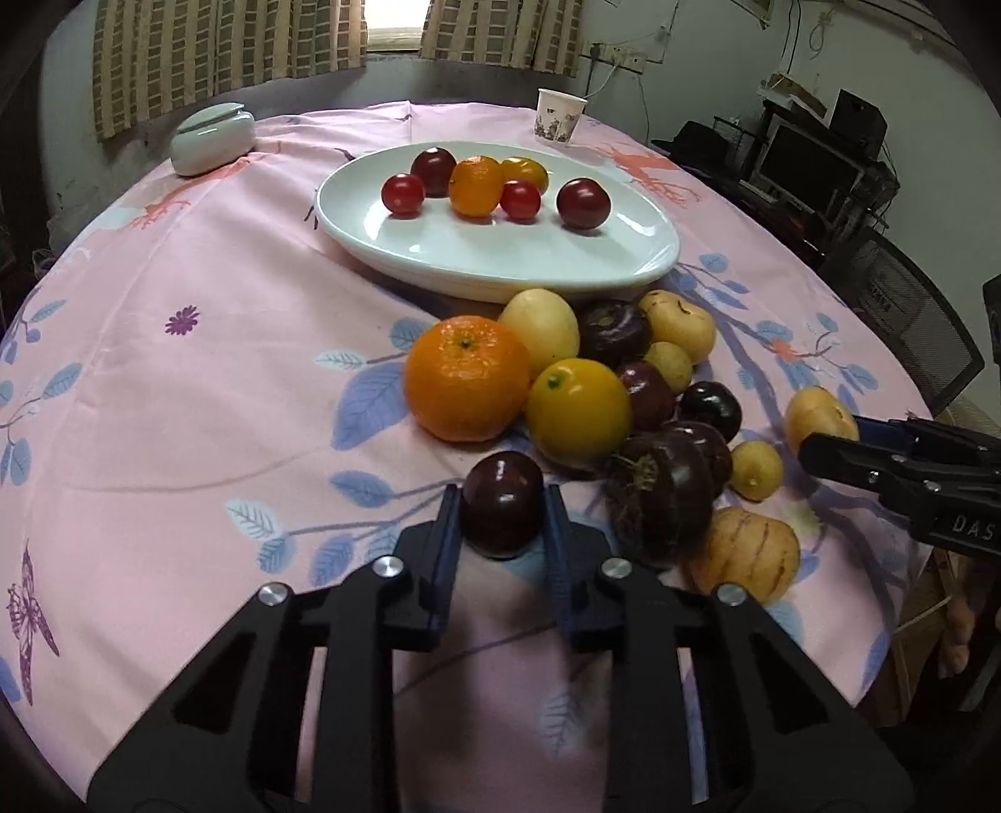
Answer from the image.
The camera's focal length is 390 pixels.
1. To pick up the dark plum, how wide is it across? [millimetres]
25 mm
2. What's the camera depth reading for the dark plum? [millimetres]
The camera is 107 mm from the dark plum.
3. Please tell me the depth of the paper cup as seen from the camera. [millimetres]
I'd estimate 431 mm.
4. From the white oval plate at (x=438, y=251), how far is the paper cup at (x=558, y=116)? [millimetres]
Just about 389 mm.
